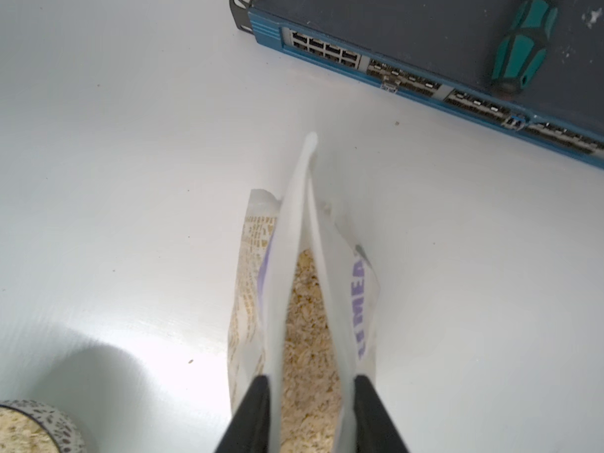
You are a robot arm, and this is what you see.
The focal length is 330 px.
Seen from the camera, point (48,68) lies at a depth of 29.5 centimeters.
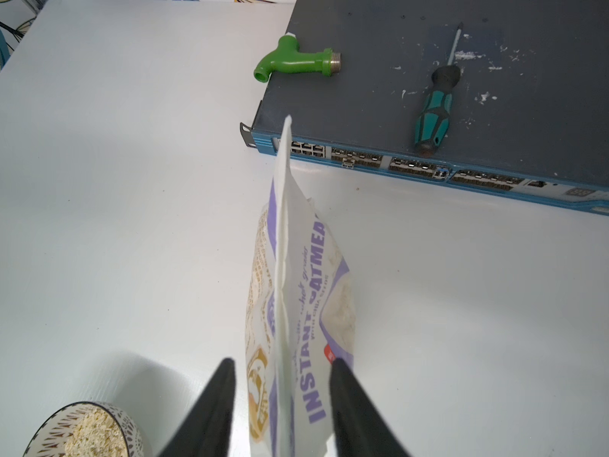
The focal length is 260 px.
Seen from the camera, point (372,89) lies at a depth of 31.0 centimeters.
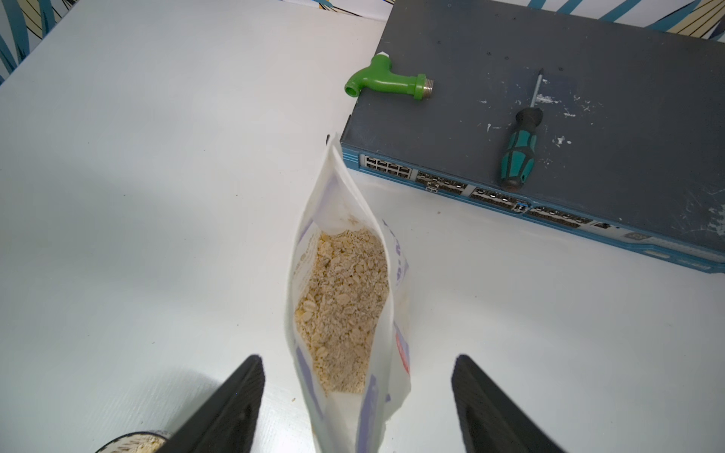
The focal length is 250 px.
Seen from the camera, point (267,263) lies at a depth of 30.9 centimeters.
